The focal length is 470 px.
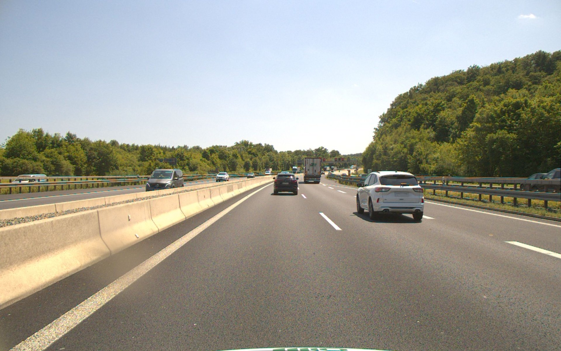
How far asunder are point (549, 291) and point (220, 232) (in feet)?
25.8

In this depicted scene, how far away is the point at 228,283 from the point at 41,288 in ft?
7.88

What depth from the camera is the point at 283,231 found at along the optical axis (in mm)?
12655

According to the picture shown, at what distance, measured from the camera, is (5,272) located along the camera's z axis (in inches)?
218

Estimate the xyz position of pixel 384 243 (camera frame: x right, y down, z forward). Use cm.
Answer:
(223, 151, 1058)

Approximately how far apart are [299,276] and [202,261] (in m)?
2.08

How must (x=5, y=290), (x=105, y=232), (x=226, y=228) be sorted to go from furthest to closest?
(x=226, y=228), (x=105, y=232), (x=5, y=290)

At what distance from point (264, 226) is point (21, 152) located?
76.5 metres

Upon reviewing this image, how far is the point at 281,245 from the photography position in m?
10.2

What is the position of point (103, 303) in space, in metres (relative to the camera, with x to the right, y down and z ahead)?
(-2.14, 1.47, 5.55)

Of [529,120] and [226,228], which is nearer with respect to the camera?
[226,228]

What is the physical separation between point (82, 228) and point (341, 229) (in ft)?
24.0

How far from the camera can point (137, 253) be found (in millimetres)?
9800

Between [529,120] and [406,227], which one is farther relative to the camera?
[529,120]

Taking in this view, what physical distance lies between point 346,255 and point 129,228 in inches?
186

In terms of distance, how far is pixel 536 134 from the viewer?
69781mm

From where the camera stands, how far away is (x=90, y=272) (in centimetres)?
728

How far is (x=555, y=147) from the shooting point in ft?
232

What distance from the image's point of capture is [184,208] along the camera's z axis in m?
16.1

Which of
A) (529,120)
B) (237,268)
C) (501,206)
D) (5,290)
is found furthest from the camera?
(529,120)

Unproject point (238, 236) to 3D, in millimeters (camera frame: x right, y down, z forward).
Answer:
(-1174, 1531, 11948)

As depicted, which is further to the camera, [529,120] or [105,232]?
[529,120]

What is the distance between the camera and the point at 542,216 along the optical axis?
1881cm
